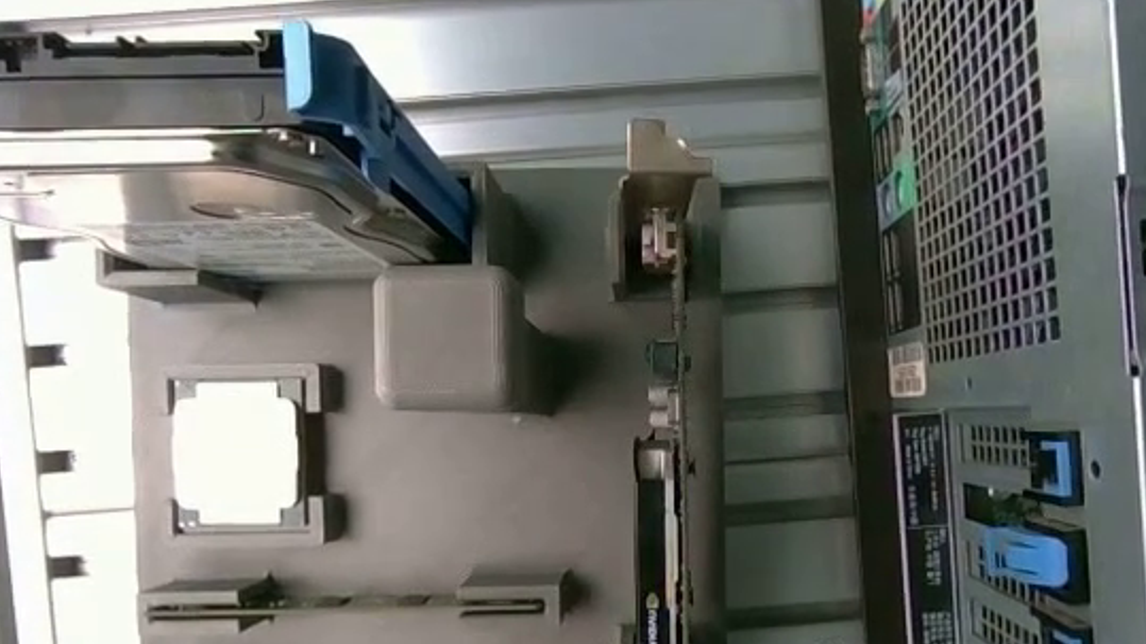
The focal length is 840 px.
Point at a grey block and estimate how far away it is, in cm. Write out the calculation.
Position in the image: (456, 345)
Endpoints: (461, 266), (461, 411)
Apparent size = 411 - 266 = 145 px
Actual size ~ 2.9 cm
Distance from the camera = focal length * actual size / apparent size = 840 * 2.9 / 145 = 16.8 cm
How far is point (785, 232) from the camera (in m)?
0.313
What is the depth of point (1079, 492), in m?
0.169
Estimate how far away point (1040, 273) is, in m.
0.183
